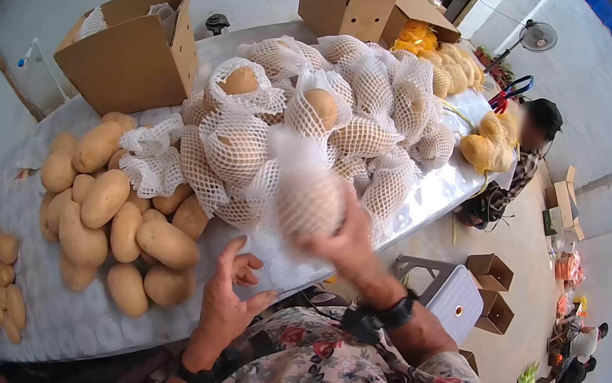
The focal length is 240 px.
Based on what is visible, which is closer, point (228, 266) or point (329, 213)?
point (329, 213)

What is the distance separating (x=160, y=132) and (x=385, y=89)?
384mm

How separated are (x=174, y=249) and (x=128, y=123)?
32.1cm

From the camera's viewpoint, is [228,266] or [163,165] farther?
[163,165]

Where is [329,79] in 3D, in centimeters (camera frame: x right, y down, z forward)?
(4.1, -19.4, 38.2)

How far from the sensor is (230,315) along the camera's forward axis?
0.240m

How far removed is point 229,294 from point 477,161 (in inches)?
25.36

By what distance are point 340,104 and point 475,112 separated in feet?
2.086

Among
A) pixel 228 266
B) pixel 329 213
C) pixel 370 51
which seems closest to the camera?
pixel 329 213

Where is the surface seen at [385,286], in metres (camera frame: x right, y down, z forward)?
(0.092, 0.107, 0.251)

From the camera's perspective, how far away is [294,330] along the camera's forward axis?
1.088 ft

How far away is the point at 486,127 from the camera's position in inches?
21.77

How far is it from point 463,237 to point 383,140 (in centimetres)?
134.7

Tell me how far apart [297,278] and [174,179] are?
0.264 metres

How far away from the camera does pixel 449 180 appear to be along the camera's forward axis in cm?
54.9

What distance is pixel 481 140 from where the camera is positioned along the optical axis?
518mm

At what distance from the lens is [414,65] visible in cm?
37.8

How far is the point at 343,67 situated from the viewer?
43.2 centimetres

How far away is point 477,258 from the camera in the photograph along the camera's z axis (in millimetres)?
1155

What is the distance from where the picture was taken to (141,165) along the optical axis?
0.998 feet

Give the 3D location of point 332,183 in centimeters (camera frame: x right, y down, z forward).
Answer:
(2.5, -0.7, 22.7)

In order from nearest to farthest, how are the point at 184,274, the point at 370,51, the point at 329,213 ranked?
1. the point at 329,213
2. the point at 184,274
3. the point at 370,51
